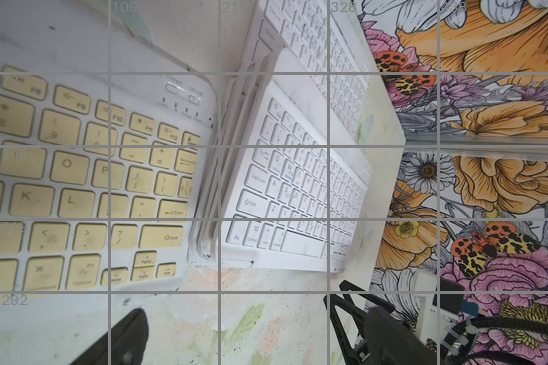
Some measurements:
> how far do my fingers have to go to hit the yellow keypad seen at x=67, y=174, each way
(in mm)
left by 99 millimetres, up by 44 millimetres, forward by 46 millimetres
